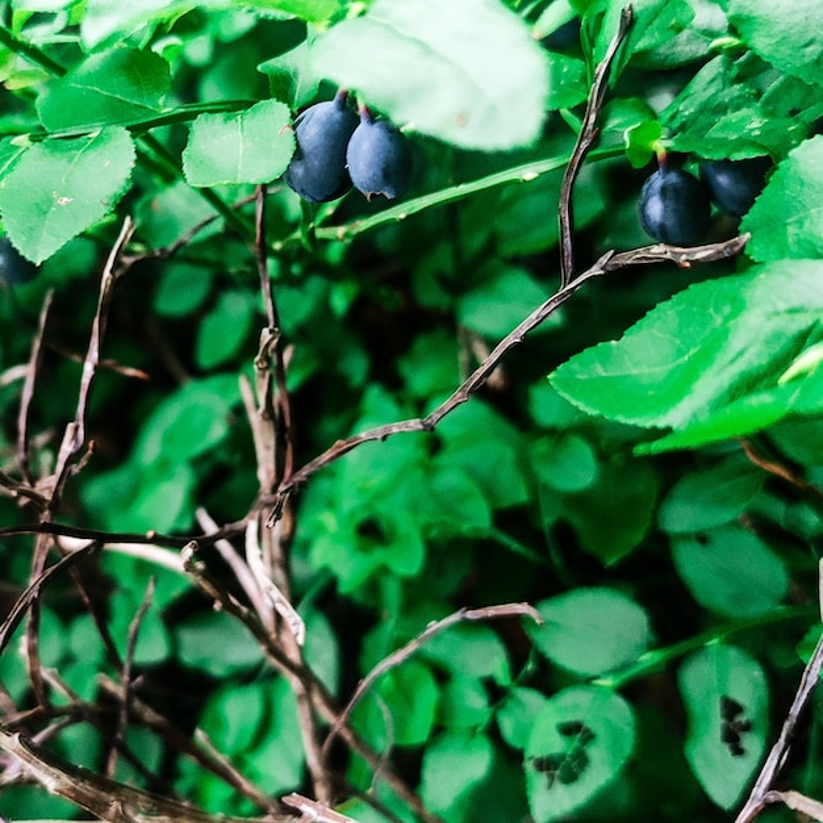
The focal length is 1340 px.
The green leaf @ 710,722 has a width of 8 millimetres.
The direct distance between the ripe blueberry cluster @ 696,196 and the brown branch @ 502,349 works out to 25 millimetres.
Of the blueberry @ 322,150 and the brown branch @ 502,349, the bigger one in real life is the brown branch.
